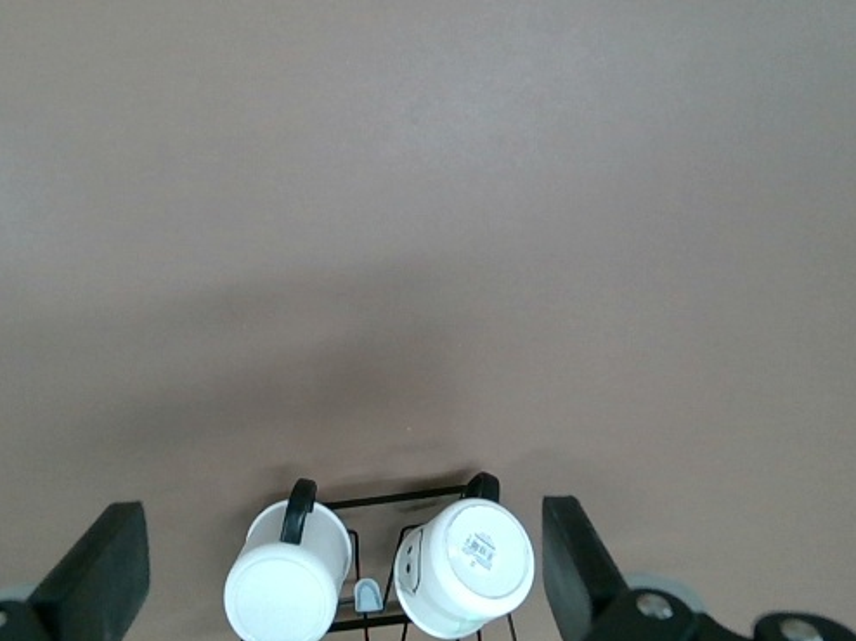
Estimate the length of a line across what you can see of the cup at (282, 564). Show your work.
True size: about 8.0 cm
Edges: (245, 547), (339, 590)
Apparent size = sqrt((339 - 245)^2 + (590 - 547)^2) = 103 px
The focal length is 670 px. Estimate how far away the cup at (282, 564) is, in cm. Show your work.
Distance from the camera = focal length * true size / apparent size = 670 * 8.0 / 103 = 52.0 cm
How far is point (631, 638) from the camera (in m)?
0.097
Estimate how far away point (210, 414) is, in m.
0.646
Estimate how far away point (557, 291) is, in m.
0.622
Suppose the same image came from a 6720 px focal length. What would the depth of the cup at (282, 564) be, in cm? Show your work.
Distance from the camera = focal length * true size / apparent size = 6720 * 8.0 / 103 = 521.9 cm
